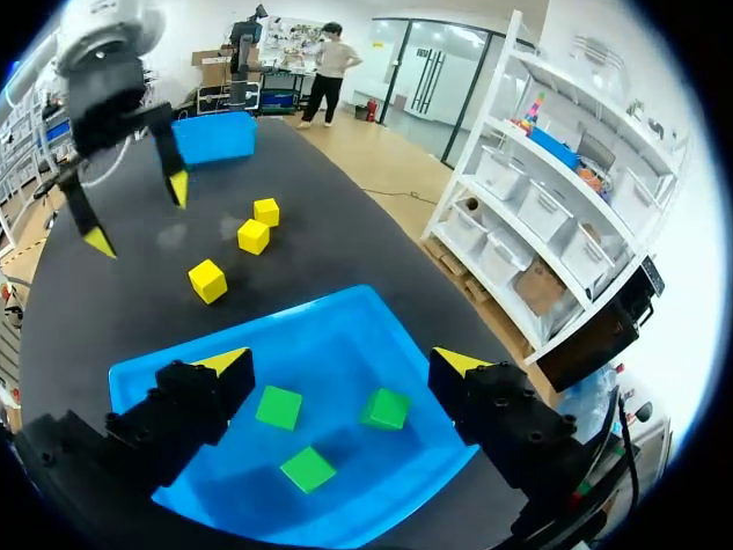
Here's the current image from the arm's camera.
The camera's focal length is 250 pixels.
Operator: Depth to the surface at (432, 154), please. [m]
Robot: That's 2.723 meters.
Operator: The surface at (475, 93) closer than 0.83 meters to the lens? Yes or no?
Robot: No.
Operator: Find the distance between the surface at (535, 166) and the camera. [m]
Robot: 1.171 meters from the camera.
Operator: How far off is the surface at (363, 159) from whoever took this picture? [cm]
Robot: About 205.4 centimeters.
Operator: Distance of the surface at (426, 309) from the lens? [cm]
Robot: It's roughly 29.9 centimeters from the lens.
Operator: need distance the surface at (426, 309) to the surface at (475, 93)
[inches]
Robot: roughly 119.4 inches
